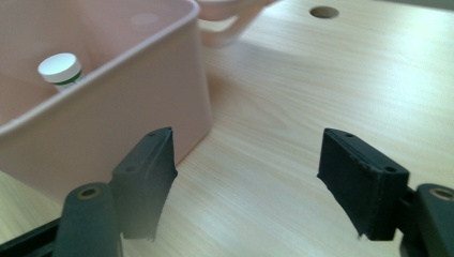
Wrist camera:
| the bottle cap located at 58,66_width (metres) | 0.04 |
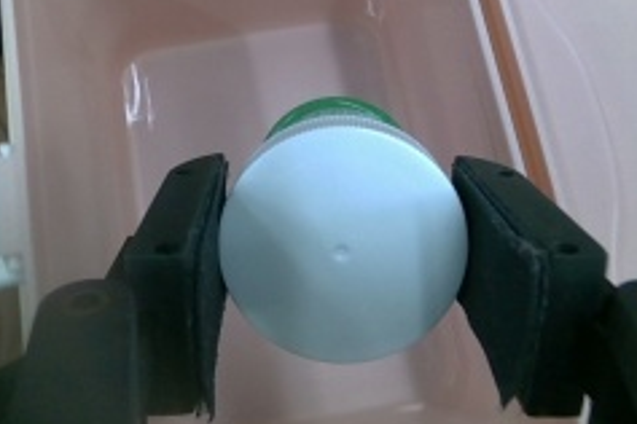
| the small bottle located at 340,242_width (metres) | 0.04 |
